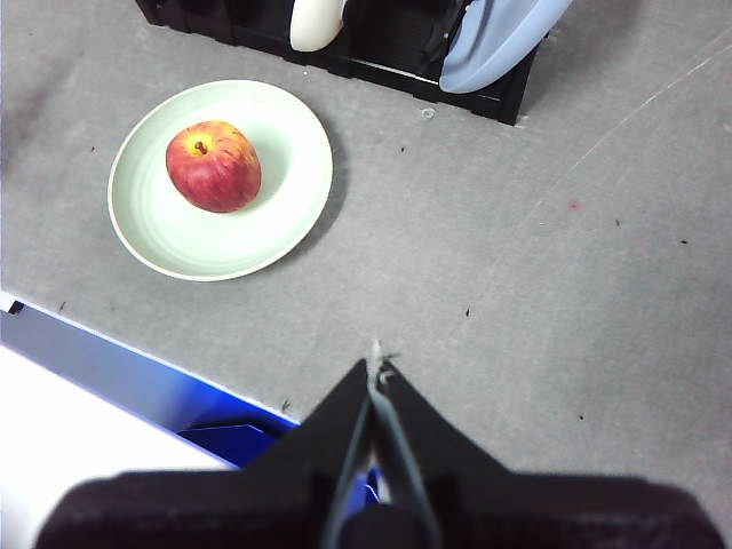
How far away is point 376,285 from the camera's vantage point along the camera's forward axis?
1.420 feet

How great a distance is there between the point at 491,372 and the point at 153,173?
1.134 feet

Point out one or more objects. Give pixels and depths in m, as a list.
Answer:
- apple (214, 166): 0.403 m
- plate (280, 219): 0.455 m

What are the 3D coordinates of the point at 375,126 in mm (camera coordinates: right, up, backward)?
(1, 138, -486)

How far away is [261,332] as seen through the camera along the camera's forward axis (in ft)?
1.40

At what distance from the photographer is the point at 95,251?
0.46 m

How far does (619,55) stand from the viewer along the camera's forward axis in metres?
0.49

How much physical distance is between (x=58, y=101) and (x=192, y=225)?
217mm

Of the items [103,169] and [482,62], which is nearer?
[482,62]

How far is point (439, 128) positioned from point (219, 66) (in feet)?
0.77

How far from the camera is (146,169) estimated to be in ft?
1.55

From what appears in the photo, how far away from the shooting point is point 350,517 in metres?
0.08

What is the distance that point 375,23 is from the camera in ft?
1.70

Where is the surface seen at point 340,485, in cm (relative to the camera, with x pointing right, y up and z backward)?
(-0.5, -3.3, -8.0)

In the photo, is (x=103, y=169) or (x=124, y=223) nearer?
(x=124, y=223)

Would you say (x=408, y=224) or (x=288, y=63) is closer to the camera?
(x=408, y=224)

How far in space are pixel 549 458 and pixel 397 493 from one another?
32.3 cm

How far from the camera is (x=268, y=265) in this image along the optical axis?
0.45 m
